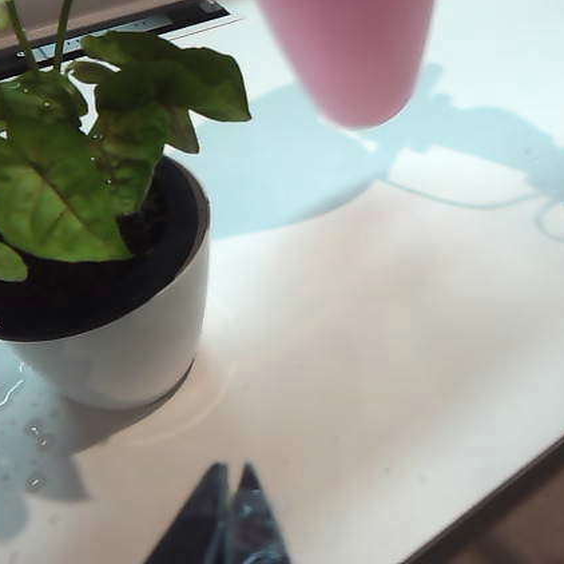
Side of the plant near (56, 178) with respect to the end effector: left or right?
Left
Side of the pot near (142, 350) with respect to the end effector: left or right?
Left
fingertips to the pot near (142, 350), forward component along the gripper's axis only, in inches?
7.2in
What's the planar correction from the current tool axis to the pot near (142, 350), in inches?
2.8in left, 4.7in down
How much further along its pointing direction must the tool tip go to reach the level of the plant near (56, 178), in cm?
13.5cm
